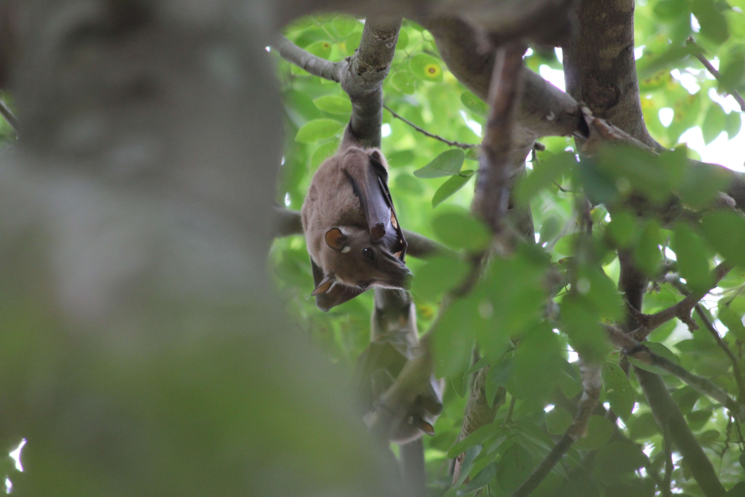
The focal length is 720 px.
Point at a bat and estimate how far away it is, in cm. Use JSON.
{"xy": [353, 226], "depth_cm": 68.3}
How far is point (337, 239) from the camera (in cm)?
65.5
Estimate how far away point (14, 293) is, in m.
0.29
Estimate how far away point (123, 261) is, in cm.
29.4
